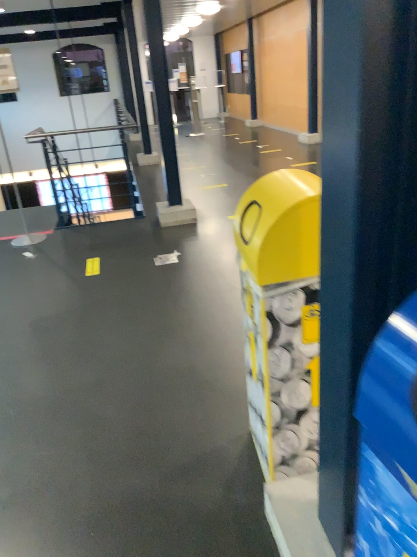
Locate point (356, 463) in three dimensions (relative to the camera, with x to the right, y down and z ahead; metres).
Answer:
(0.34, 0.44, 1.07)

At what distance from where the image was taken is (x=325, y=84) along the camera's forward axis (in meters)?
0.86

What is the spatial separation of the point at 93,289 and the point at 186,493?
2.07m

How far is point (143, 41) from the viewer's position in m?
4.43

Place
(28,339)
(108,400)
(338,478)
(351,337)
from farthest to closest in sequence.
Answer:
(28,339)
(108,400)
(338,478)
(351,337)

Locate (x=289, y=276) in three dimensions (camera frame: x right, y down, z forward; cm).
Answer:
(22, 1, 128)

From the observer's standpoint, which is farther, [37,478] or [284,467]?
[37,478]

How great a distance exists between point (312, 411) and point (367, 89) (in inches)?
34.0

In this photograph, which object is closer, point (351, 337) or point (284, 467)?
point (351, 337)

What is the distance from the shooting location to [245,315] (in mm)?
1621

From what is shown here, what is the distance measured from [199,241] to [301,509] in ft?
9.95

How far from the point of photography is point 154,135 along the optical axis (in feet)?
15.4

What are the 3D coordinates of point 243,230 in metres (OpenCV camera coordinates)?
(0.11, -0.13, 1.47)

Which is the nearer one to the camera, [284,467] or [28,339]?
[284,467]

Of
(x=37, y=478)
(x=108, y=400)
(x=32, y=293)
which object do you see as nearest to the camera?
(x=37, y=478)

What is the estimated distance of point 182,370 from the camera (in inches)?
94.9

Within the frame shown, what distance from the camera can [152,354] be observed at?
2.58m

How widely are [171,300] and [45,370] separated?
0.98 m

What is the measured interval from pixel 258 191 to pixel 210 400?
1.07m

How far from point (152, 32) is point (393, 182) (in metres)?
4.20

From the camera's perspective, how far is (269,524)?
147cm

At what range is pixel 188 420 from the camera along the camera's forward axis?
2.04m

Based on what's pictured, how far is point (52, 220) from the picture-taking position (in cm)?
488
